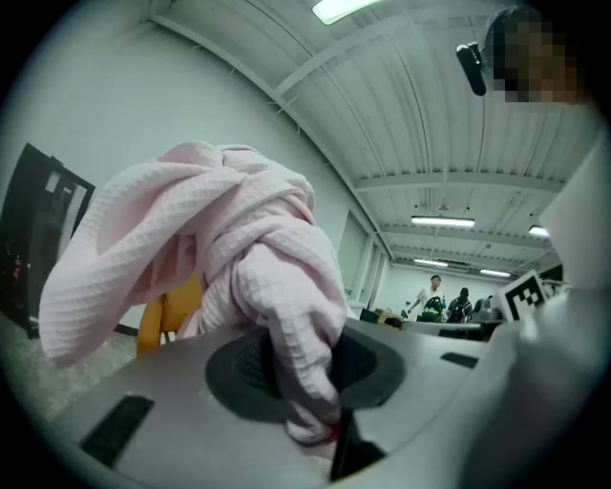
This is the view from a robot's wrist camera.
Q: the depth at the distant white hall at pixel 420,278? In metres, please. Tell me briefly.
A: 3.99 meters from the camera.
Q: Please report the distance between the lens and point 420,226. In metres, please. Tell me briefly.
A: Roughly 2.71 meters.
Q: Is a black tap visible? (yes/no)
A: No
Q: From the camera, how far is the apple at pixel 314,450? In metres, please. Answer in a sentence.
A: There isn't an apple in this view.
